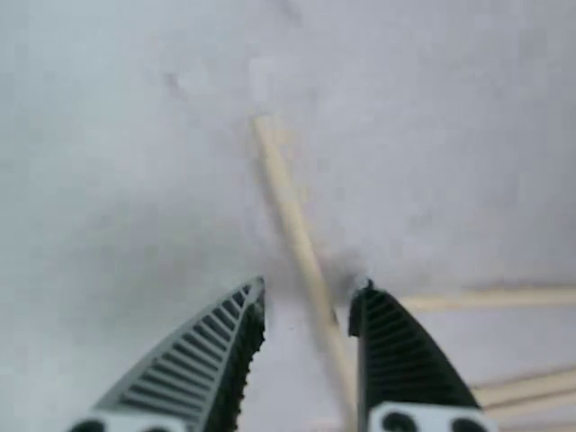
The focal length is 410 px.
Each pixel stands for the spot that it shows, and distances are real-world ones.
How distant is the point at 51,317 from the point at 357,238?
110 mm

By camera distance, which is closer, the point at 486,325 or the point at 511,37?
the point at 511,37

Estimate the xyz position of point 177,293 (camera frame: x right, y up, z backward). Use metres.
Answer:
(-0.035, -0.029, -0.142)

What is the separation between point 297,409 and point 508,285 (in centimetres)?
9.2

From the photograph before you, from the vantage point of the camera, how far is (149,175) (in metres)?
0.126

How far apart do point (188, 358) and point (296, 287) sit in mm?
54

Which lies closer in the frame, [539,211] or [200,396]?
[200,396]

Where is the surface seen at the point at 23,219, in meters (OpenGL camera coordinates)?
(-0.081, -0.002, -0.130)

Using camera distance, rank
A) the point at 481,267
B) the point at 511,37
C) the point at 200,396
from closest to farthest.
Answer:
the point at 200,396 → the point at 511,37 → the point at 481,267

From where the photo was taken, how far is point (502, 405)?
0.156 meters

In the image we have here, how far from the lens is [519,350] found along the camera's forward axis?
0.478ft

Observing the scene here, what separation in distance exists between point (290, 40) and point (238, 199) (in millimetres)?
49

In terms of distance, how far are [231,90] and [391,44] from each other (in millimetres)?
46

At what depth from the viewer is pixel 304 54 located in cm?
11.4

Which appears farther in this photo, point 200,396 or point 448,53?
point 448,53

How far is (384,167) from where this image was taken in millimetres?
126

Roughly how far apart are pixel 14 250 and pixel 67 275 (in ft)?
0.058

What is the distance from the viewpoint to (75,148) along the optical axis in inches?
4.81

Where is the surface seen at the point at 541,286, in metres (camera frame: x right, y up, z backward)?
(0.090, -0.026, -0.141)

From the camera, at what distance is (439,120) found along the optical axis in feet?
0.396

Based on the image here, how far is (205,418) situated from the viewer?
0.268 feet

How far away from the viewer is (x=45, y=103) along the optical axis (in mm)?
117

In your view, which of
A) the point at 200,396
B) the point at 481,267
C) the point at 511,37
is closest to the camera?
the point at 200,396
